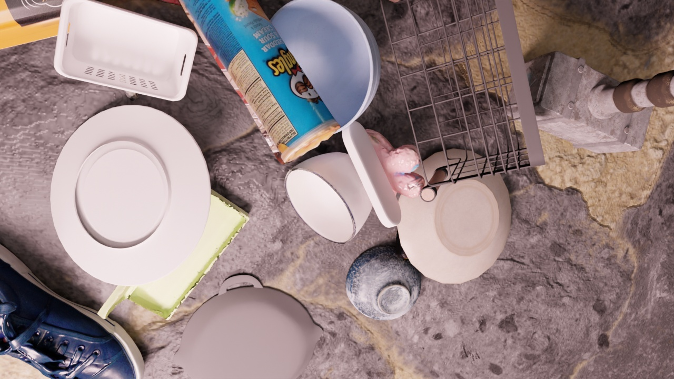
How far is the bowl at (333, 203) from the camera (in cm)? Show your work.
Edge pixels: (310, 158), (348, 241)
True span ≈ 11.6 cm
Span in the image = √((348 - 310)² + (241 - 158)²) = 91 px
Focal length ≈ 480 px
Depth = focal length × true span / span in the image = 480 × 11.6 / 91 = 61.2 cm
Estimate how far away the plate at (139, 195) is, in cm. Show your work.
Edge pixels: (129, 105), (129, 285)
True span ≈ 20.5 cm
Span in the image = 285 - 105 = 180 px
Depth = focal length × true span / span in the image = 480 × 20.5 / 180 = 54.7 cm
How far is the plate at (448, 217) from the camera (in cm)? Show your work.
Edge pixels: (453, 148), (453, 283)
True span ≈ 18.7 cm
Span in the image = 283 - 148 = 135 px
Depth = focal length × true span / span in the image = 480 × 18.7 / 135 = 66.5 cm
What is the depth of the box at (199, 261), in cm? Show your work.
Edge pixels: (225, 197), (105, 317)
True span ≈ 21.6 cm
Span in the image = √((225 - 105)² + (317 - 197)²) = 170 px
Depth = focal length × true span / span in the image = 480 × 21.6 / 170 = 61.0 cm
